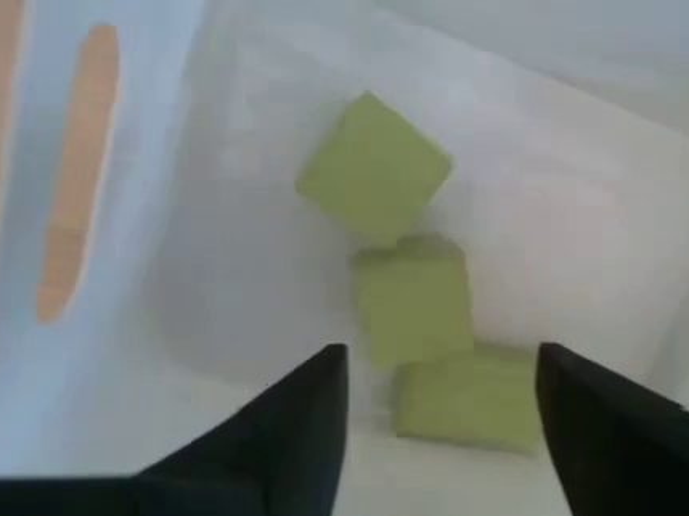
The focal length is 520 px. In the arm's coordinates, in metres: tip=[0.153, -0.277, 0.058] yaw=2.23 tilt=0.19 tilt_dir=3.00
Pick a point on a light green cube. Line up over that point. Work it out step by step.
Light green cube: pixel (373, 176)
Where the gripper would land: (412, 322)
Offset right in the picture ≈ -0.010 m
Offset up in the picture ≈ 0.041 m
Picture right, in the arm's axes = (cos(yaw), sin(yaw)) = (cos(2.23), sin(2.23)) = (-0.612, 0.790)
Picture up, in the arm's axes = (-sin(yaw), cos(yaw)) = (-0.790, -0.612)
Move = offset right × picture right + offset up × picture up = -0.010 × (-0.612, 0.790) + 0.041 × (-0.790, -0.612) = (-0.026, -0.033) m
Target = tip + move = (0.153, -0.277) + (-0.026, -0.033) = (0.127, -0.310) m
Distance to move = √((-0.026)² + (-0.033)²) = 0.042 m
Lined up before the move (within 0.02 m)? 0.042 ≥ 0.02, so no
